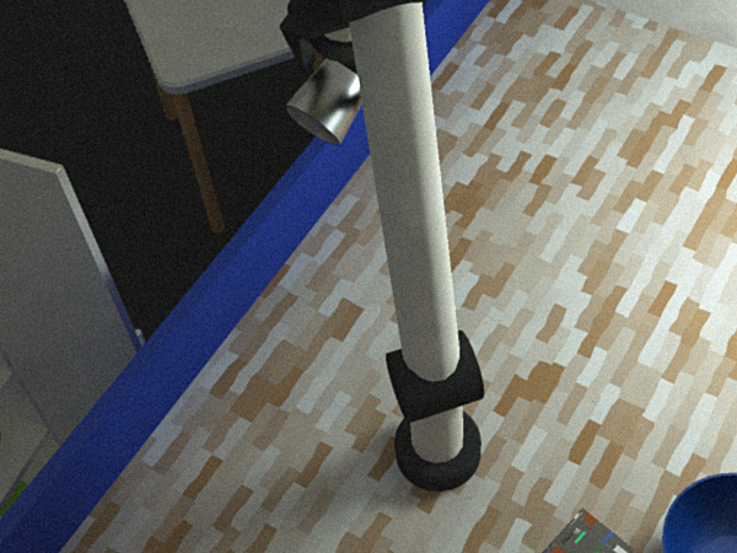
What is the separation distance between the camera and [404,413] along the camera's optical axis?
1189mm

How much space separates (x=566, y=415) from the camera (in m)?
1.353

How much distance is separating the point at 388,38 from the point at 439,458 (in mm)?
572

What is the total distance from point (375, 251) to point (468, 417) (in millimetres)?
298

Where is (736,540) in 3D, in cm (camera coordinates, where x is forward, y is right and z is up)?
(124.3, 40.5, -29.0)

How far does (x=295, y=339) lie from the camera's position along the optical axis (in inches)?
56.88

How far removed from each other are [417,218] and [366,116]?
0.359 feet

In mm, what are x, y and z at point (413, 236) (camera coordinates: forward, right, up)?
(1014, 40, 36)

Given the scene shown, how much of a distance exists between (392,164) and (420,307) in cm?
17.5

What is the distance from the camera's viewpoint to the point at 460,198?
1561 mm

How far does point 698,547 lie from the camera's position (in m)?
1.240

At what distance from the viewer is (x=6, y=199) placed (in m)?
1.402

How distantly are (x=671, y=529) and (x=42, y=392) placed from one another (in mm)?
1105

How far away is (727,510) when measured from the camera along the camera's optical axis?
1.251 metres

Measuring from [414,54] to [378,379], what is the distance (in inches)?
23.41

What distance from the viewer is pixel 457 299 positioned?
1.463 meters

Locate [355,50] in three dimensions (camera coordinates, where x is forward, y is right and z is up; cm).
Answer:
(90.1, -1.0, 18.0)

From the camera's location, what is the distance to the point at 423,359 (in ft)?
3.712
